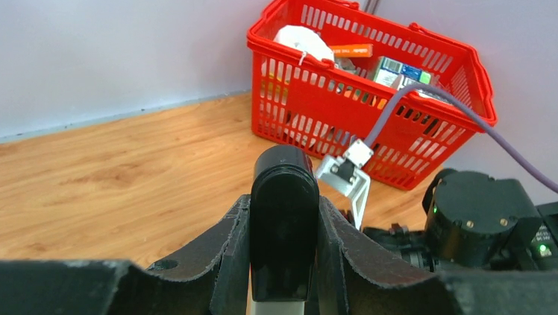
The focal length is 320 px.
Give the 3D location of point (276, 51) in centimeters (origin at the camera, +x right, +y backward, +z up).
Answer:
(-0.4, -54.0, 17.6)

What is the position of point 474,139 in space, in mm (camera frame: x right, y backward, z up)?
(473, -762, 43)

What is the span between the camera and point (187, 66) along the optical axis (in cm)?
73.4

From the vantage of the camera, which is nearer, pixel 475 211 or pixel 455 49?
pixel 475 211

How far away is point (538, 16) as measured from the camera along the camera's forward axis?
1.976ft

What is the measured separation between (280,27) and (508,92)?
1.691 feet

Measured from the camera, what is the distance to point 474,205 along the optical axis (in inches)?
8.77

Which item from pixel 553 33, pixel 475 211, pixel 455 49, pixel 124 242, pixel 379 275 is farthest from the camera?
pixel 455 49

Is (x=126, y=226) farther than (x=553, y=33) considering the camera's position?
No

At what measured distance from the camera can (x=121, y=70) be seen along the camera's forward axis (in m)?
0.654

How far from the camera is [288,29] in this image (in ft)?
2.015

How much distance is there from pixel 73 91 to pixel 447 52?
0.800 meters

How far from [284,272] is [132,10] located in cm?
61.6

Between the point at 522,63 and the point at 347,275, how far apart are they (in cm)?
77.9

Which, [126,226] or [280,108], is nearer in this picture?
[126,226]

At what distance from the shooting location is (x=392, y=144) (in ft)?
2.009

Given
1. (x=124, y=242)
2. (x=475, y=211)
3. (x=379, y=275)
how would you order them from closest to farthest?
1. (x=379, y=275)
2. (x=475, y=211)
3. (x=124, y=242)

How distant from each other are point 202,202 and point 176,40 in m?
0.347

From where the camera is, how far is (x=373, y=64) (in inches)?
30.28

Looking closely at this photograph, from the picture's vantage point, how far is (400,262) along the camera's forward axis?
76 millimetres

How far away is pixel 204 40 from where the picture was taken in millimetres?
715

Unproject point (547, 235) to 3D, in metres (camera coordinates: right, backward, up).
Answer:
(0.222, -0.255, -0.064)

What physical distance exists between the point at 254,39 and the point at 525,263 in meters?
0.473
